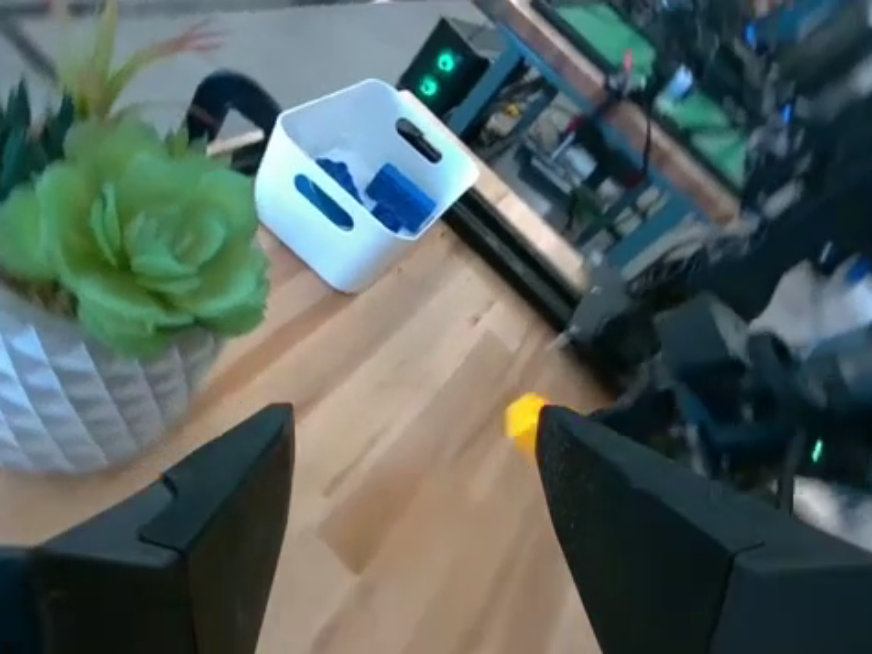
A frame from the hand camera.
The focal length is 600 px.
Q1. I need the distance from the fingertips to the potted plant located at (98, 261). Give it in millimetres. Reply in plain English.
A1. Straight-line range from the fingertips to the potted plant located at (98, 261): 148 millimeters.

